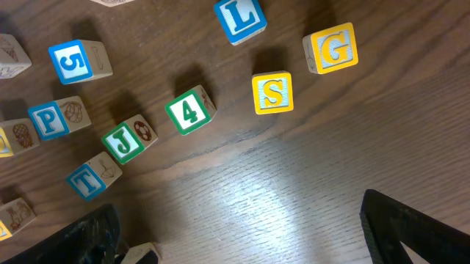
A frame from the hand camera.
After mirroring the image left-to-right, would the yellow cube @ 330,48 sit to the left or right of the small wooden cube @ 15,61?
left

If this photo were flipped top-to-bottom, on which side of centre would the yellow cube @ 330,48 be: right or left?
right

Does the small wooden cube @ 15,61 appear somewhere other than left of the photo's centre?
no

